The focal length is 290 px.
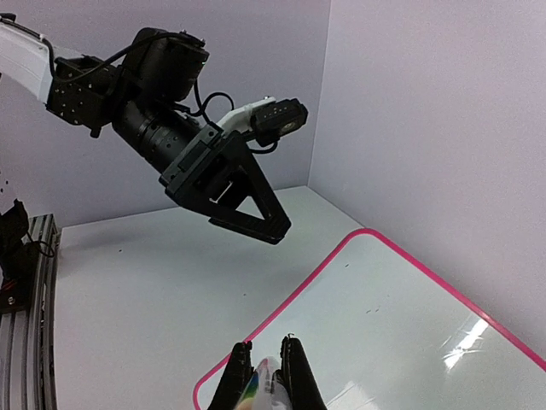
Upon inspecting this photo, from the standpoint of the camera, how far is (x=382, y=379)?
0.198 meters

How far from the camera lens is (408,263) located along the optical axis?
0.811 ft

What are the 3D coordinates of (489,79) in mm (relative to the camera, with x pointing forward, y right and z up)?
(401, 410, 231)

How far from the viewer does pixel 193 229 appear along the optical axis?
66.2 centimetres

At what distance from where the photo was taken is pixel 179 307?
0.452 m

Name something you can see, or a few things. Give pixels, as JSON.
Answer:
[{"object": "marker", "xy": [263, 382]}]

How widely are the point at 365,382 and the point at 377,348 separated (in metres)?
0.031

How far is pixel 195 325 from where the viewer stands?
1.381 ft

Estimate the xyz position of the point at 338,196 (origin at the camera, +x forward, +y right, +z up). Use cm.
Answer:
(85.2, 21.0, 2.4)

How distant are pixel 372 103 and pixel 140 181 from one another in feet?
1.992

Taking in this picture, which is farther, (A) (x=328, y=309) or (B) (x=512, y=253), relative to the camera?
(B) (x=512, y=253)

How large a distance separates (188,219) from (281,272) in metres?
0.277

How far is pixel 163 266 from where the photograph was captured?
21.03 inches

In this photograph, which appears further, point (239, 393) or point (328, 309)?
point (328, 309)

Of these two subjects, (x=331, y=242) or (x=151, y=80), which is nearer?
(x=151, y=80)

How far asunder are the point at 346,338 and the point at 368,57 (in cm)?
66.1

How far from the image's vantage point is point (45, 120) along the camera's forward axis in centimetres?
49.3

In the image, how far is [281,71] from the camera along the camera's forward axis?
0.739 meters
